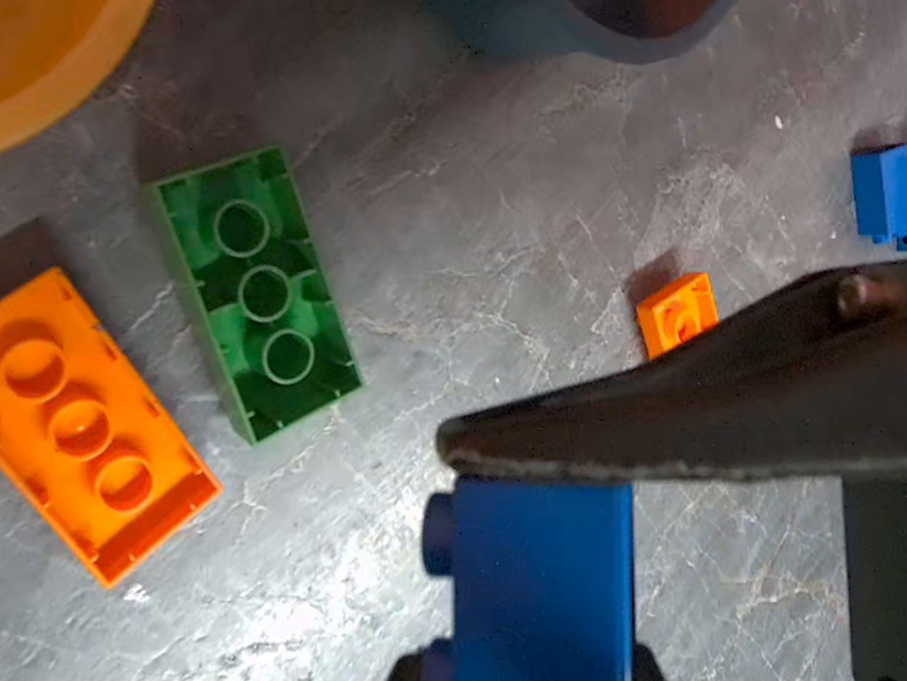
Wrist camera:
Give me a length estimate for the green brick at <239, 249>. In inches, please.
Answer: 2.5 inches
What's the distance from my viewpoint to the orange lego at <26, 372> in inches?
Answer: 6.5 inches
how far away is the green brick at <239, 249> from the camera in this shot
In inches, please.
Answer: 7.3 inches
